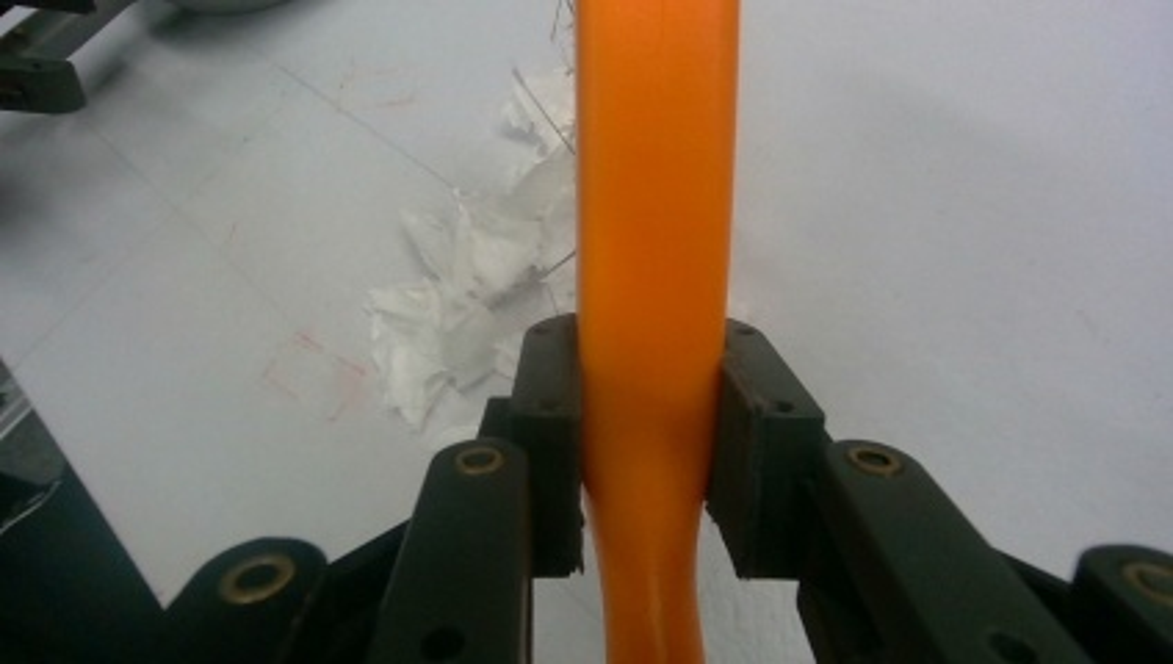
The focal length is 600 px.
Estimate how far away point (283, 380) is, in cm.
25.2
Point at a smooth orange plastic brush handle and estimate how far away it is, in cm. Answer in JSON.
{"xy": [657, 48], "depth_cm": 7.7}
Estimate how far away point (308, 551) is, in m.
0.06
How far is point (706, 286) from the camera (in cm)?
8.4
